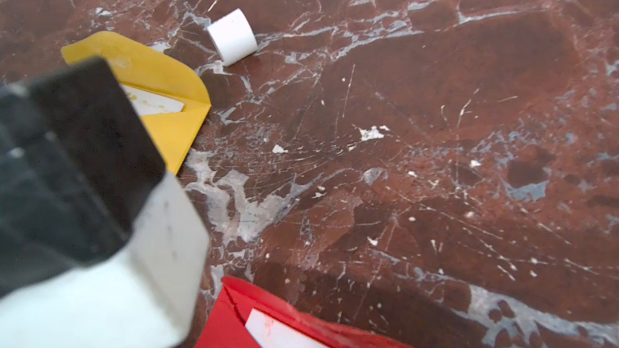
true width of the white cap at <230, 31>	0.023 m
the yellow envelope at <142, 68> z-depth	0.195 m
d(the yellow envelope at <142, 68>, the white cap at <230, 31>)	0.056 m
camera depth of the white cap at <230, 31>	0.193 m
